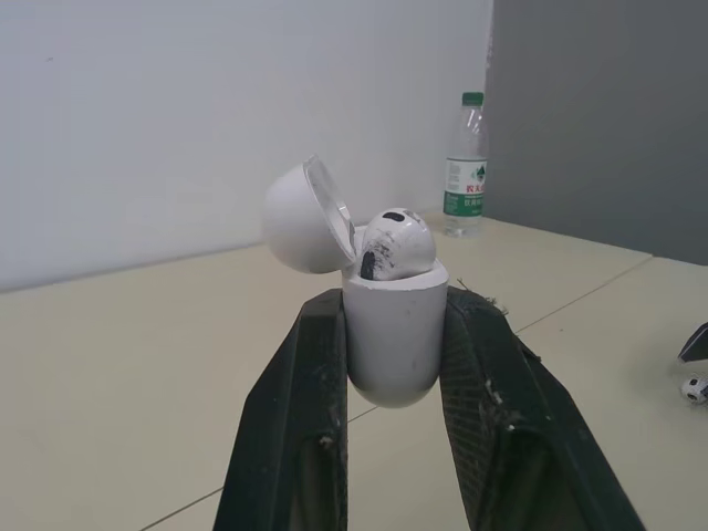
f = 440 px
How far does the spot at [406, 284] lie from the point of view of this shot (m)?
0.08 m.

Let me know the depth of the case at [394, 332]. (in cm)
8 cm.

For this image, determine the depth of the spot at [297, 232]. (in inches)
3 in.

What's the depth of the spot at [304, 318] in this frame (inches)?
3 in.

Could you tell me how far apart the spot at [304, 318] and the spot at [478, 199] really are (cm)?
71 cm.

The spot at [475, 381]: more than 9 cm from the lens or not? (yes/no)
No.

